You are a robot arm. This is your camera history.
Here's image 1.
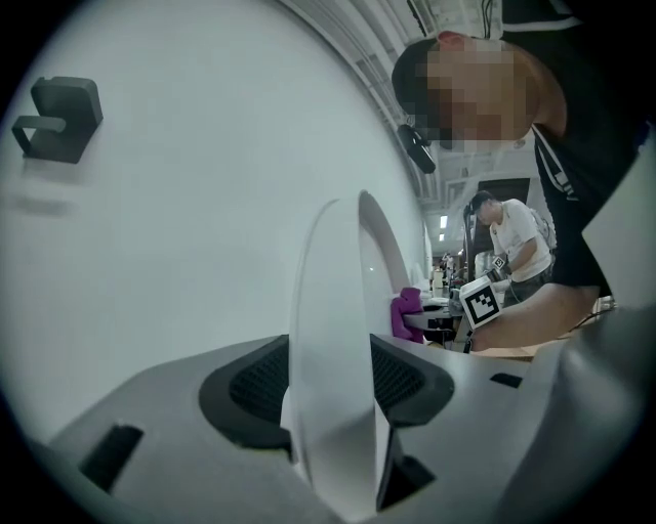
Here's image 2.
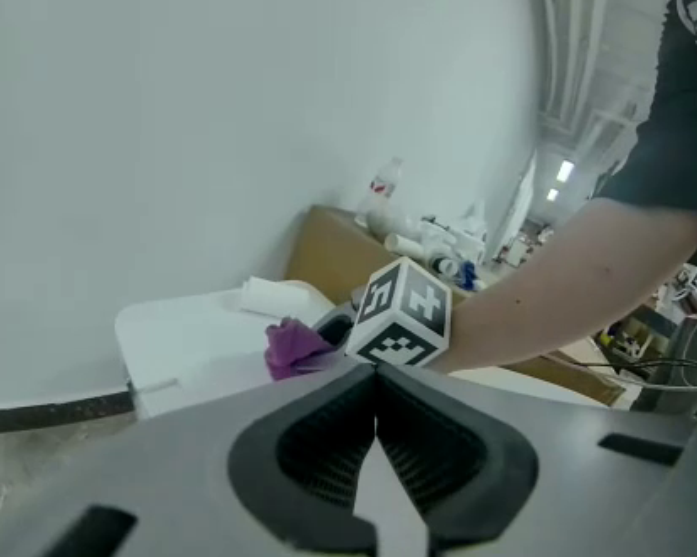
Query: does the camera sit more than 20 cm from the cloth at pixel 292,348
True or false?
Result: True
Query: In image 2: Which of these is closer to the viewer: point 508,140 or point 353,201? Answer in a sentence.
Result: Of point 353,201 and point 508,140, the one nearer the lens is point 353,201.
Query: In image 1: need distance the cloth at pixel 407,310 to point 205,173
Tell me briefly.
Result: Straight-line distance, the cloth at pixel 407,310 to point 205,173: 49.7 cm.
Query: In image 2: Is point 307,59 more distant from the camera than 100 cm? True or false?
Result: False
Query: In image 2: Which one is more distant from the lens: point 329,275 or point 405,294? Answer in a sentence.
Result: Seen from the camera, of point 329,275 and point 405,294 the further one is point 329,275.
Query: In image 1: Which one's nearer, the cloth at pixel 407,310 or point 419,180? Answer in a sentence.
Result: The cloth at pixel 407,310 and point 419,180 differ in depth, and the closer of them is the cloth at pixel 407,310.
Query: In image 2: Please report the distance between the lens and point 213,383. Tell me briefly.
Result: The camera is separated from point 213,383 by 29.1 cm.
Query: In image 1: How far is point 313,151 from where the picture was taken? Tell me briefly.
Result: Point 313,151 has a depth from the camera of 48.1 cm.
